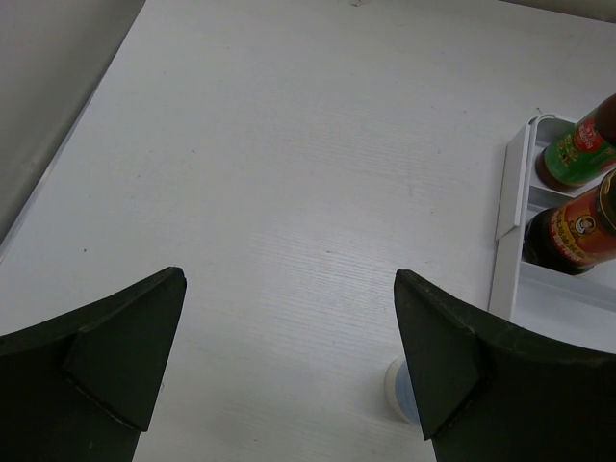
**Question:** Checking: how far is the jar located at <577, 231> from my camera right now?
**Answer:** 301 millimetres

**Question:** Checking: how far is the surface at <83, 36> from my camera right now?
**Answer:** 450 millimetres

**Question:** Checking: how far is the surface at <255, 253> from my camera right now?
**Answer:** 371 millimetres

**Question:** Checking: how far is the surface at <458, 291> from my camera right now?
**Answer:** 362 millimetres

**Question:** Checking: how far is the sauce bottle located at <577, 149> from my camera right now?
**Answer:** 344 millimetres

